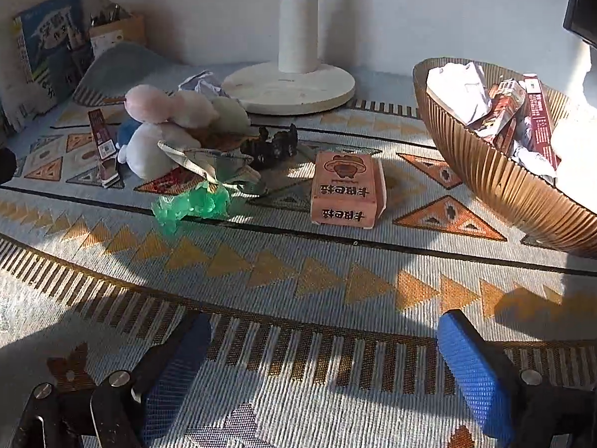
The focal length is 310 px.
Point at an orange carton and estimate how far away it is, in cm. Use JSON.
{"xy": [349, 190], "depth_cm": 18.8}
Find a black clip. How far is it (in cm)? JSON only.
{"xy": [272, 147], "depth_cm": 22.6}
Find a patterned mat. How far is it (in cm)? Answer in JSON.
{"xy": [319, 274], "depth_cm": 16.8}
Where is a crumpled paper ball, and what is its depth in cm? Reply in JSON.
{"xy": [202, 82], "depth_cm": 25.5}
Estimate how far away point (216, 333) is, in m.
0.140
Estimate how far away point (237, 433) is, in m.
0.108
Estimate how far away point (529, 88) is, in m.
0.243
